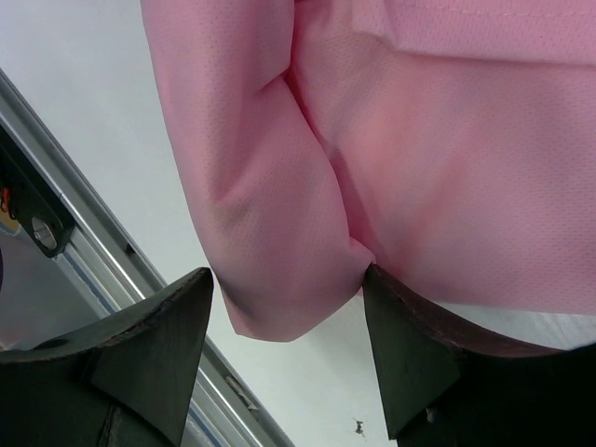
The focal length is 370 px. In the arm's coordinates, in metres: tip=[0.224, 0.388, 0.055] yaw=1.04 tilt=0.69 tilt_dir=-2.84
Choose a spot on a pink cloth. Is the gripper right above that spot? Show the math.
Pink cloth: at (413, 137)
Spot straight below the gripper: (286, 273)
Offset right in the picture: about 0.039 m
Offset up in the picture: about 0.056 m
Picture right, in the arm's axes = (cos(yaw), sin(yaw)) = (cos(1.04), sin(1.04)) = (0.506, 0.862)
Picture up, in the arm's axes = (-sin(yaw), cos(yaw)) = (-0.862, 0.506)
Move = offset right * picture right + offset up * picture up = 0.039 * (0.506, 0.862) + 0.056 * (-0.862, 0.506) = (-0.029, 0.062) m
Target = tip + move = (0.224, 0.388) + (-0.029, 0.062) = (0.195, 0.450) m
Distance to move = sqrt((-0.029)^2 + 0.062^2) = 0.068 m
Lined up (within 0.02 m)? 0.068 >= 0.02, so no
